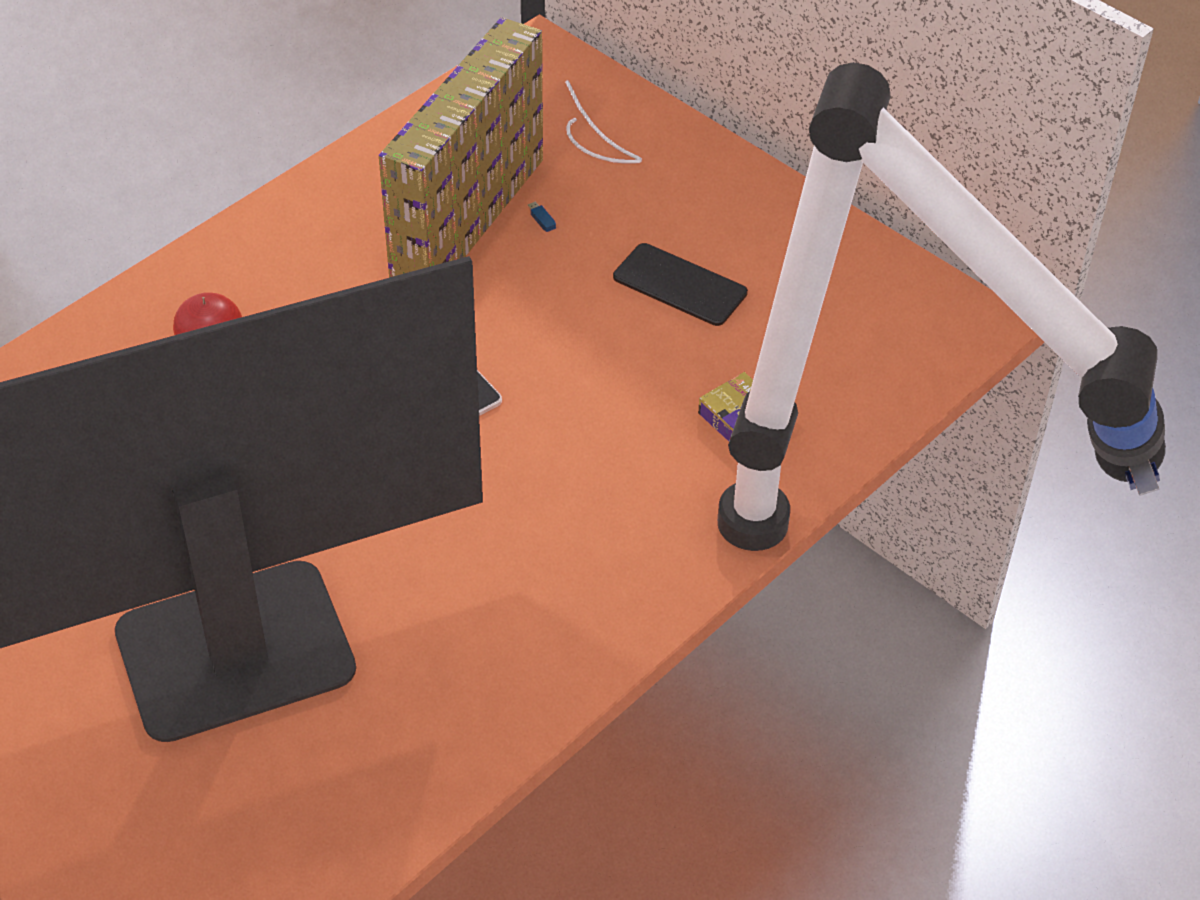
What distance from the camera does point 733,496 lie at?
220.5 cm

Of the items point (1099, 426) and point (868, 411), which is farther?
point (868, 411)

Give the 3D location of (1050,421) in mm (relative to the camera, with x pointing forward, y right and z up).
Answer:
(3174, 699, 44)

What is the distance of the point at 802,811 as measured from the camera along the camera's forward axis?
2.709m

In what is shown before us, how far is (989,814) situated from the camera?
2710mm

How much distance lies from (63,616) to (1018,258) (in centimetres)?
95.2

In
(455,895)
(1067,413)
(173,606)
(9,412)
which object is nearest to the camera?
(9,412)

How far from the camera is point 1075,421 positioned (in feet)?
10.415

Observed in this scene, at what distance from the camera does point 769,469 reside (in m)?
2.100

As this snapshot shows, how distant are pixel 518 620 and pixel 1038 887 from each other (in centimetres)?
91.0

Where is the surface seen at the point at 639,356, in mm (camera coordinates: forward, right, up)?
(2388, 46, 109)

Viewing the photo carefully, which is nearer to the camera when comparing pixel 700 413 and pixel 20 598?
pixel 20 598

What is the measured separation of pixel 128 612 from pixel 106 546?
0.230 m

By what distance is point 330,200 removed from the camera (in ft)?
8.392

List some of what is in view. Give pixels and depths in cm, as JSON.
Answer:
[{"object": "phone", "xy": [680, 284], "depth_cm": 245.7}]

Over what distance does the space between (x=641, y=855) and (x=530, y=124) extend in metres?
0.951

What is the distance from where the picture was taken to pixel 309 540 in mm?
2017

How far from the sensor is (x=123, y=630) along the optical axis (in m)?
2.107
